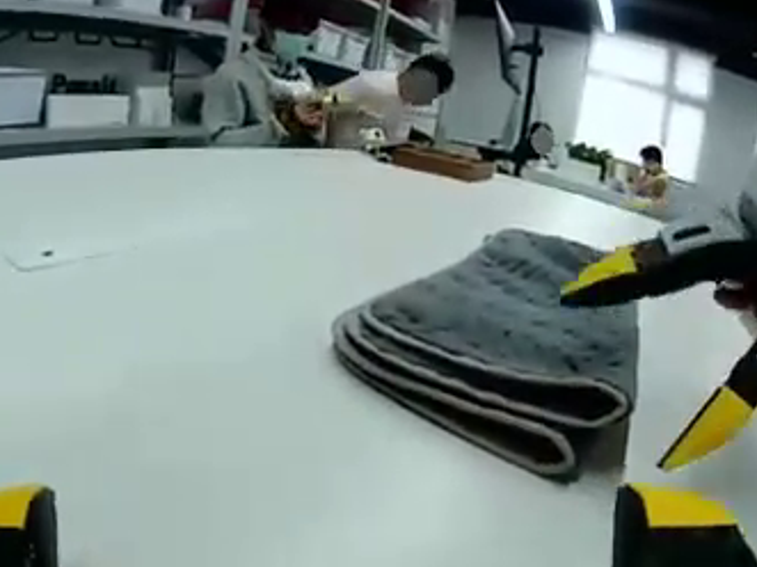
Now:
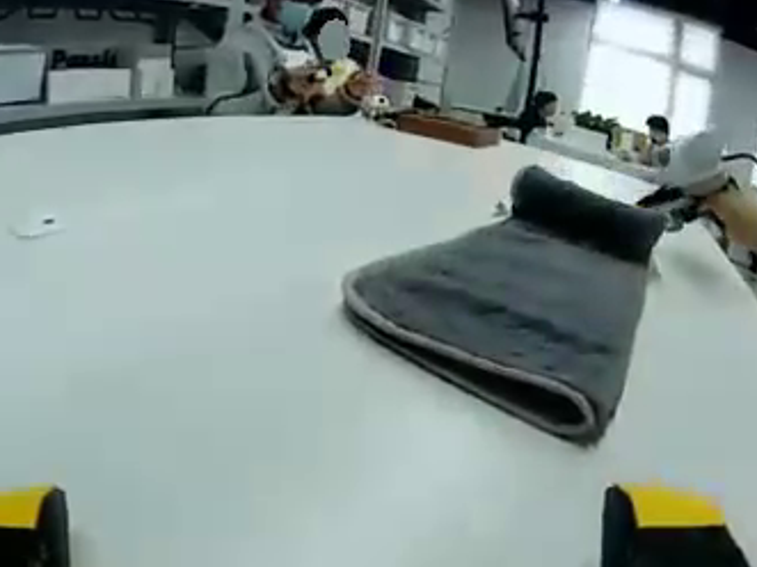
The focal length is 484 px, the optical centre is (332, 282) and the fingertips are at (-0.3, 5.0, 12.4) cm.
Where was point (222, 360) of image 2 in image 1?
[216, 396]
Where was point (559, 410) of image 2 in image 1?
[540, 450]
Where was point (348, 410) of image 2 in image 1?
[338, 449]
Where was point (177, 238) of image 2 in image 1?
[173, 272]
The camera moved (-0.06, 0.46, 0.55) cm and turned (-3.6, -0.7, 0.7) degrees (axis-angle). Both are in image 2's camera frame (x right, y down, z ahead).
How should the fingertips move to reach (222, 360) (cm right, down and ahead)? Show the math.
Same point in image 1: (216, 396)
Lens distortion: small
With the camera's turn undone = (216, 396) rotated by (3.6, 0.7, -0.7) degrees = (225, 365)
Parallax in y = 365 - 360 = 5 px, too small to triangulate
Estimated depth ~ 21.2 cm
Right of the camera = (x - centre x) * depth / focal length = (222 - 332) * 21.2 / 484 = -4.8 cm
Down from the camera = (y - centre y) * depth / focal length = (360 - 282) * 21.2 / 484 = 3.4 cm
From the fingertips = (right, down, depth) - fingertips = (-4.8, 3.4, 21.2) - (-0.3, 5.0, 12.4) = (-4.5, -1.6, 8.8) cm
Between the fingers? no
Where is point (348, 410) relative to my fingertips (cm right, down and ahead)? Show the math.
Same point in image 1: (338, 449)
Lens distortion: small
With the camera's turn undone = (338, 449) rotated by (3.6, 0.7, -0.7) degrees = (346, 416)
Parallax in y = 416 - 410 = 6 px, too small to triangulate
Estimated depth ~ 19.1 cm
Right of the camera ~ 0.7 cm
Down from the camera ~ 5.2 cm
From the fingertips = (right, down, depth) - fingertips = (0.7, 5.2, 19.1) - (-0.3, 5.0, 12.4) = (1.0, 0.2, 6.7) cm
Between the fingers? no
